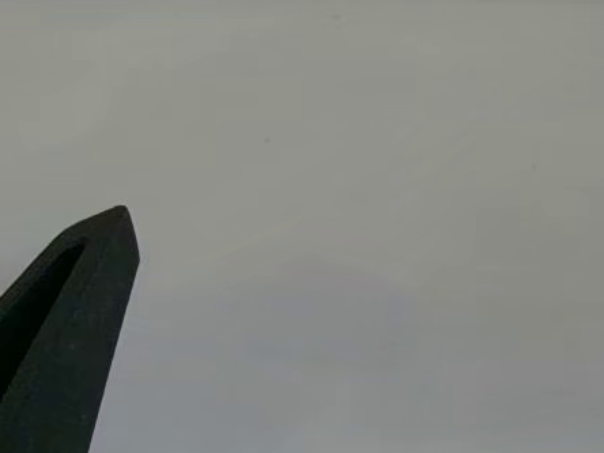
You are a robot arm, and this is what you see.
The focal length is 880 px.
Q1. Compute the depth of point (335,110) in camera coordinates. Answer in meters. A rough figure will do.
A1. Roughly 0.55 m from the viewpoint.

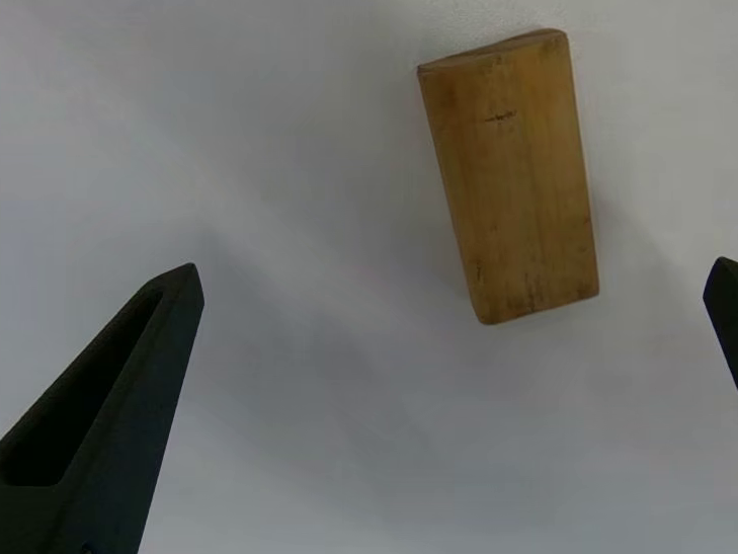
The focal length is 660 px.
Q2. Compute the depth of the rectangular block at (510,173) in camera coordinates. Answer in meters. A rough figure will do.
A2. Roughly 0.17 m from the viewpoint.

